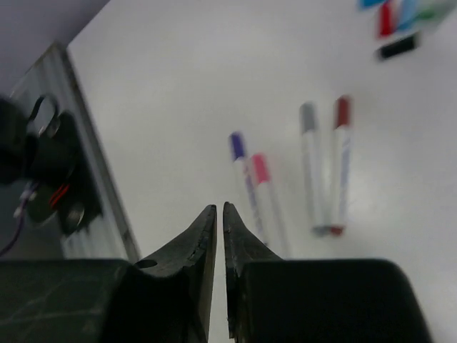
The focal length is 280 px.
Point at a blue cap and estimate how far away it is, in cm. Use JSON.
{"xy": [235, 137], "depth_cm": 30.8}
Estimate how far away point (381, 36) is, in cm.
27.2
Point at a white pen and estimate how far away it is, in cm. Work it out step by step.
Location: (311, 153)
Edges: (307, 103), (319, 234)
Apparent size = sqrt((319 - 307)**2 + (234 - 103)**2) = 132 px
True size ~ 13.0 cm
Depth = focal length * true size / apparent size = 280 * 13.0 / 132 = 27.6 cm
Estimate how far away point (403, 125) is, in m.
0.24
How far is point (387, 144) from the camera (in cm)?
24.1
